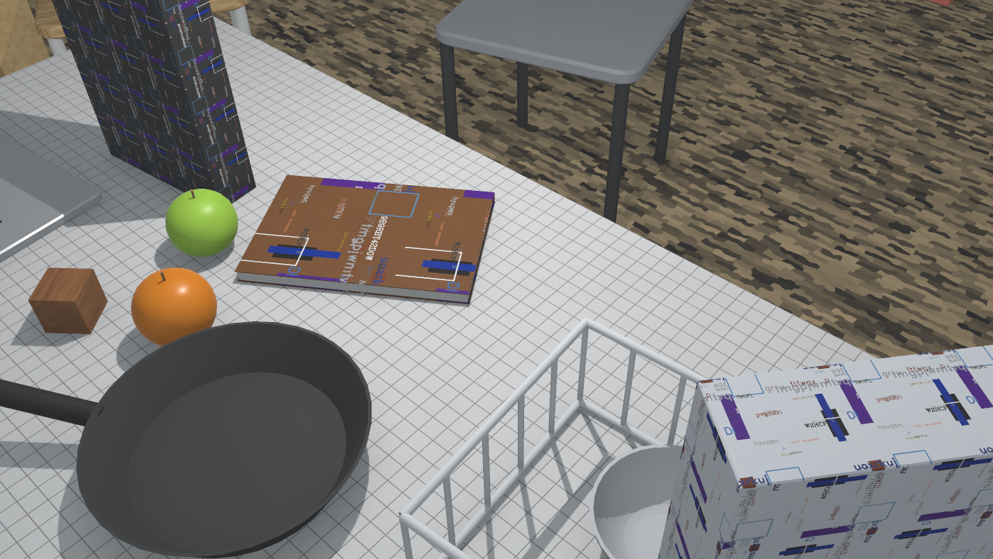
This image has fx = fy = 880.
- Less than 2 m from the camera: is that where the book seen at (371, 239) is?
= Yep
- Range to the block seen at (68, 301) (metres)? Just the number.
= 0.841
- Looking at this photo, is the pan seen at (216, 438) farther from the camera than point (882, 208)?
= Nope
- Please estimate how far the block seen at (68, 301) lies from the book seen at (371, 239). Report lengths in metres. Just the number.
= 0.302
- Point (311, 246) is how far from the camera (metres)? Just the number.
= 0.942
